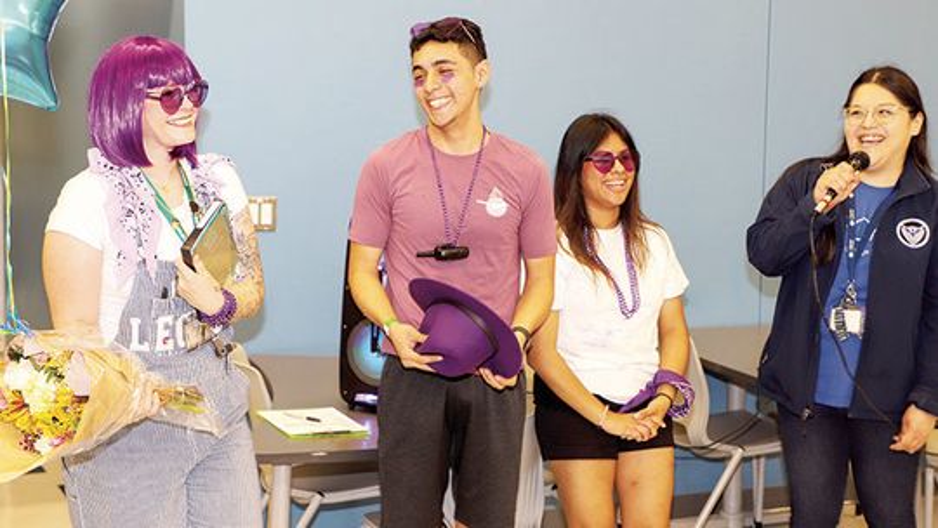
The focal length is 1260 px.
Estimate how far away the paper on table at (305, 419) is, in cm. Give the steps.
Edge pixels: (256, 413), (367, 432)
Real size ≈ 30.7 cm
Apparent size = √((367 − 256)² + (432 − 413)²) = 113 px
Distance = focal length × real size ÷ apparent size = 1260 × 30.7 ÷ 113 = 342.3 cm
